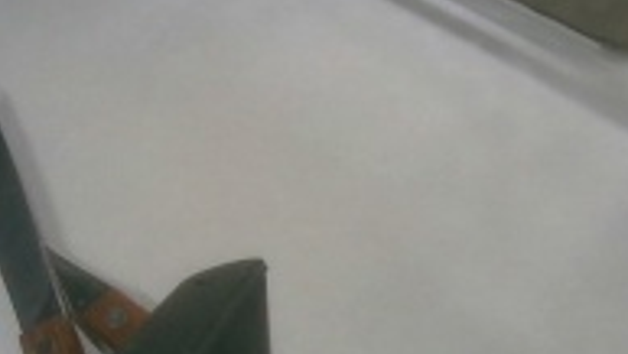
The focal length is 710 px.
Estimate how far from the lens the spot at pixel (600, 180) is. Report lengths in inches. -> 8.0 in.
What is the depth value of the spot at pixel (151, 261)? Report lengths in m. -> 0.219 m.
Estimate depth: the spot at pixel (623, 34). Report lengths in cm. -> 22.3 cm.
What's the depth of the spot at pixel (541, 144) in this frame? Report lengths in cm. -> 21.6 cm.
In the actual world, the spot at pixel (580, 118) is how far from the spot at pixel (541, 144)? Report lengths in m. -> 0.016 m.
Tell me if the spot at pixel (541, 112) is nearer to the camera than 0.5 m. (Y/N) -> Y.
